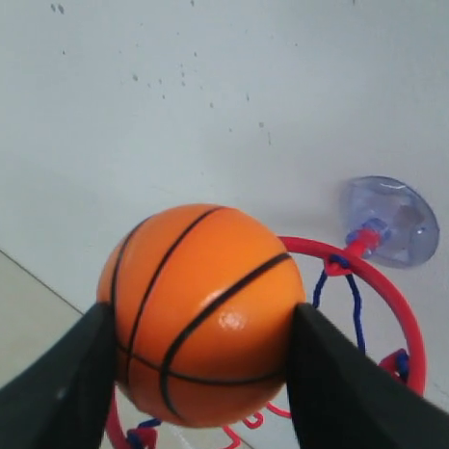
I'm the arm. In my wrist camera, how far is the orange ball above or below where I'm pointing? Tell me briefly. Jog 1.9 cm up.
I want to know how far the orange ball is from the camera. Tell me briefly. The orange ball sits about 10.6 cm away.
